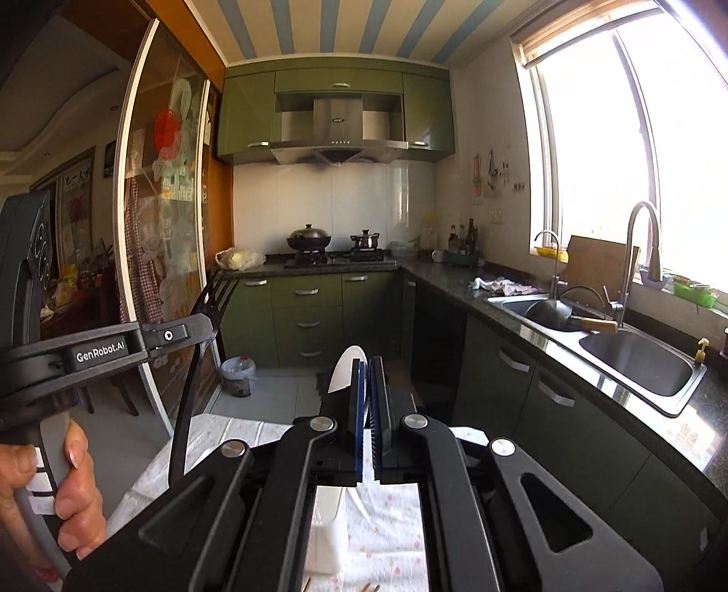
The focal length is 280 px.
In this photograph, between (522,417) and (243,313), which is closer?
(522,417)

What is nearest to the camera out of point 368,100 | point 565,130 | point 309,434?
point 309,434

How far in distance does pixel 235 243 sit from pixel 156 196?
3.838 ft

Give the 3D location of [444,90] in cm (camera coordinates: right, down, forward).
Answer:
(64.9, -165.1, 167.4)

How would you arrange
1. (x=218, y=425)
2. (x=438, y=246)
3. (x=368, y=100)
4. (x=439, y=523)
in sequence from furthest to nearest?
(x=438, y=246) → (x=368, y=100) → (x=218, y=425) → (x=439, y=523)

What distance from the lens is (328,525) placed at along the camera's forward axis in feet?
0.530

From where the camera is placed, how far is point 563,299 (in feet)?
3.003

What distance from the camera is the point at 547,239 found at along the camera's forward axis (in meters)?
1.256

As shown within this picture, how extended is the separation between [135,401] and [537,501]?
7.429 ft

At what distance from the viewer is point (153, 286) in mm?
1027

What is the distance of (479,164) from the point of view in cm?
165.2

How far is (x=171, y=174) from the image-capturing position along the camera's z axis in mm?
1108

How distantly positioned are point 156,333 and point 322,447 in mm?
116

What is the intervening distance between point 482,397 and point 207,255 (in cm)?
175.9

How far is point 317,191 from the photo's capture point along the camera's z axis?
7.079 ft

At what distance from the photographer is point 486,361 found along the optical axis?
2.813 feet

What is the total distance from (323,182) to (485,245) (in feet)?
4.445

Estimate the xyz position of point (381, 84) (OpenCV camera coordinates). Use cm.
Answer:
(15.0, -159.3, 161.7)

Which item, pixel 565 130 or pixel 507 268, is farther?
pixel 507 268

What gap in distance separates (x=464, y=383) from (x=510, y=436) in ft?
1.130

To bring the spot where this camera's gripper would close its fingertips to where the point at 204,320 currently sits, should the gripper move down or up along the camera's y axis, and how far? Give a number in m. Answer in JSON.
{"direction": "up", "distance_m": 0.023}

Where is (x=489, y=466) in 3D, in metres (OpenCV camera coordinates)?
(0.035, 0.046, 0.062)

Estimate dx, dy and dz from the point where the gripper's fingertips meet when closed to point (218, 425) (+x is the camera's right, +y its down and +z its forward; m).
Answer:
(-0.287, 0.211, 0.340)

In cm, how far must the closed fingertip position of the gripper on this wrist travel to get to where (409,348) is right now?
170.5

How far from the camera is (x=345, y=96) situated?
1682 millimetres

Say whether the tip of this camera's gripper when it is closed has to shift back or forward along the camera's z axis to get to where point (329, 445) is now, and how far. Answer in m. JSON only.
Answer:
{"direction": "back", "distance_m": 0.054}

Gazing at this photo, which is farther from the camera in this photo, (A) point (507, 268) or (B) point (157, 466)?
(A) point (507, 268)
